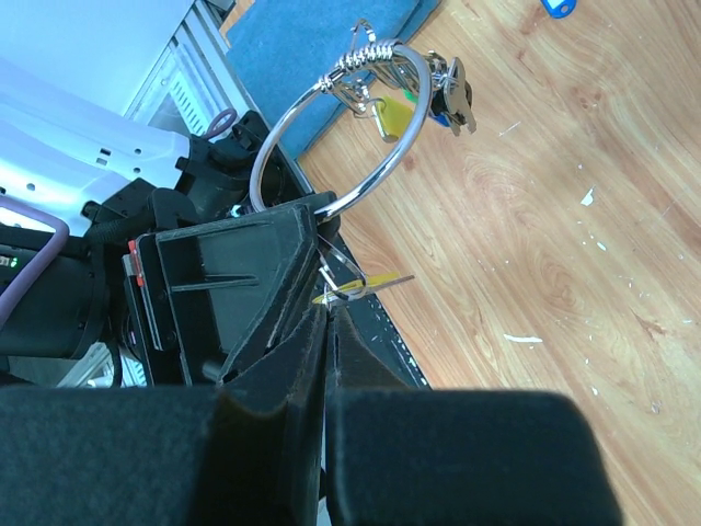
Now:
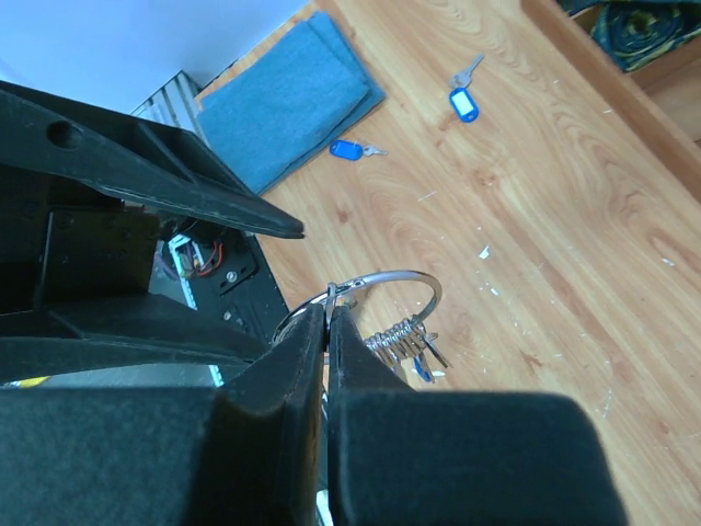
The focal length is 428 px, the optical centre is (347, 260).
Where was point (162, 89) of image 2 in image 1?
[183, 23]
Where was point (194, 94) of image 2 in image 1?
[218, 25]
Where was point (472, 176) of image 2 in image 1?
[569, 97]
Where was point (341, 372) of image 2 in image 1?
on the gripper
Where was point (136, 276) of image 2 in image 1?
moved
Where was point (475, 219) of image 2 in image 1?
[575, 155]
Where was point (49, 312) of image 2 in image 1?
moved
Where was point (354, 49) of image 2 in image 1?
out of view
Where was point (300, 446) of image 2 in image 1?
on the gripper
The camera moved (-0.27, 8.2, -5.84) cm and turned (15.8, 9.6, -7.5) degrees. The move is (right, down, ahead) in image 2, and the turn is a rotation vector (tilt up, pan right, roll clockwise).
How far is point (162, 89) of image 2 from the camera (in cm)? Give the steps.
Same point in image 1: (183, 23)
Lens distortion: small
Corrected for the turn = (183, 23) rotated by (-15.8, -9.6, 7.5) degrees = (144, 127)
Disparity in y = 127 − 89 = 38 px
Pixels from centre = 127 − 260 = -133 px
Depth = (focal length × move down − pixels from centre × move ahead) / disparity = (428 × 8.2 − (-133) × (-5.84)) / 38 = (3509.6 − 776.72) / 38 = 2732.88 / 38 = 71.9 cm
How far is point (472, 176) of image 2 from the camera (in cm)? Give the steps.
Same point in image 1: (569, 97)
Lens distortion: small
Corrected for the turn = (569, 97) rotated by (-15.8, -9.6, 7.5) degrees = (485, 250)
Disparity in y = 250 − 176 = 74 px
Pixels from centre = 250 − 260 = -10 px
Depth = (focal length × move down − pixels from centre × move ahead) / disparity = (428 × 8.2 − (-10) × (-5.84)) / 74 = (3509.6 − 58.4) / 74 = 3451.2 / 74 = 46.6 cm
